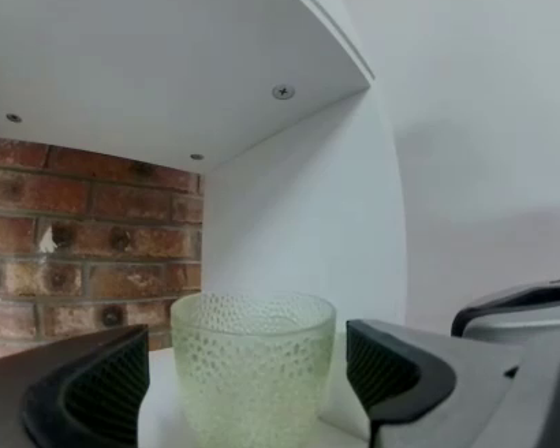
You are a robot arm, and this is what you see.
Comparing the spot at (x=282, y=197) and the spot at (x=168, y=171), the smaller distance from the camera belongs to the spot at (x=282, y=197).
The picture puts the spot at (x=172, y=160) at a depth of 215 mm.
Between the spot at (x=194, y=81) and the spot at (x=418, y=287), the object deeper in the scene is the spot at (x=418, y=287).
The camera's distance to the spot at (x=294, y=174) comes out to 160 mm.
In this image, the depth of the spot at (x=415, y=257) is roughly 377 mm.
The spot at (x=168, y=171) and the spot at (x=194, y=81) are 241 mm apart.
